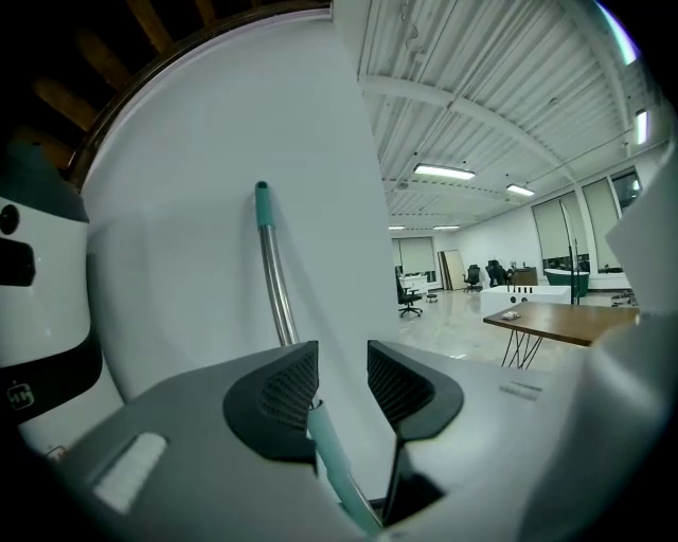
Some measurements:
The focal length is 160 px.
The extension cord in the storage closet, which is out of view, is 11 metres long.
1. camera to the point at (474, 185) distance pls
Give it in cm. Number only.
286.4
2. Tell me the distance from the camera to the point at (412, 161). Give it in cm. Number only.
226.0
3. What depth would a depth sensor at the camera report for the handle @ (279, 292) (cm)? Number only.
17.8
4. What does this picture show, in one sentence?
It shows a wide-angle view past a gripper's jaws of a teal and silver pole against a white panel, with an open office-like room beyond.
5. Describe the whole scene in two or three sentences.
A gripper with two dark ridged jaws is in front of a pole with teal and silver sections that leans against a white panel. To the right is a bright, open room with a wooden-topped table, office chairs and large windows. The white ceiling has ribbed panels and lit rectangular lights.
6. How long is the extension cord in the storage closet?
11 metres
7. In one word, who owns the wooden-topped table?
Unknown
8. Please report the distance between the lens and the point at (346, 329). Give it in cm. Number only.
22.6
